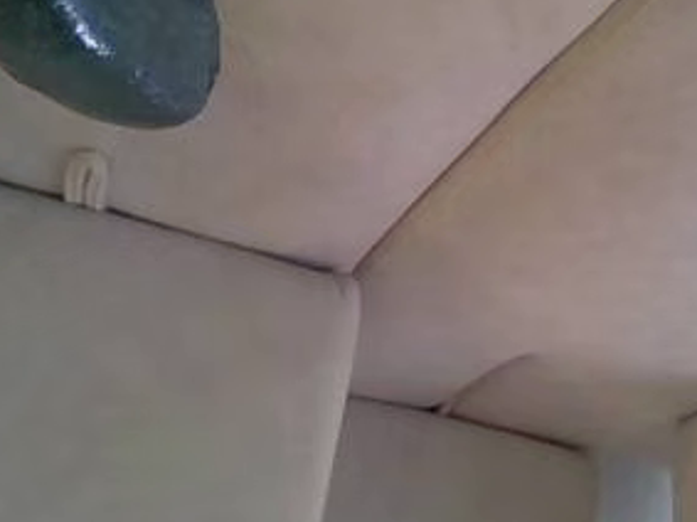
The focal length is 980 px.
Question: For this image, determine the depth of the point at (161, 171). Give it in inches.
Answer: around 34.9 in

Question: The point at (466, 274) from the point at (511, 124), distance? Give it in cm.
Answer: around 23.0 cm

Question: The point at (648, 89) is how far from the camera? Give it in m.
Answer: around 0.752 m

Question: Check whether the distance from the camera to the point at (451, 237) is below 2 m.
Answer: yes

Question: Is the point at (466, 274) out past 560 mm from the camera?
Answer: yes

